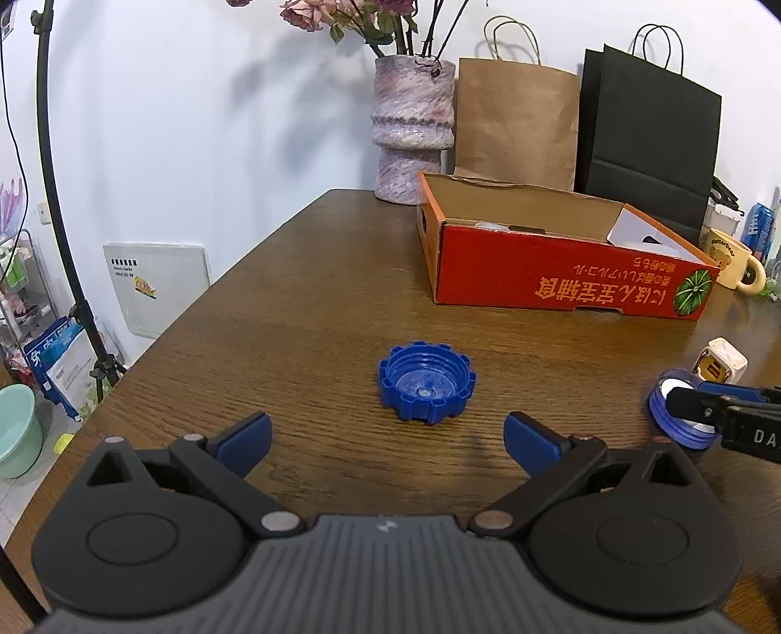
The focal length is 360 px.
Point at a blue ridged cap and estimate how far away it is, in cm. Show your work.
Position in the image: (427, 382)
Endpoints: (378, 376), (473, 389)
Span in pixels = √((473 − 378)² + (389 − 376)²) = 96 px
Real span ≈ 5.2 cm
Depth = focal length × real span ÷ span in pixels = 360 × 5.2 ÷ 96 = 19.5 cm
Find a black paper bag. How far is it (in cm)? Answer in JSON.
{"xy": [647, 124], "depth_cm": 39.9}
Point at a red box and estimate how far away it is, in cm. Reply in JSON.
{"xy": [508, 245], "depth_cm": 26.6}
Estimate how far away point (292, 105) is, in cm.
58.9
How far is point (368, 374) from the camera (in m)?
0.228
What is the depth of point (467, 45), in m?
0.480
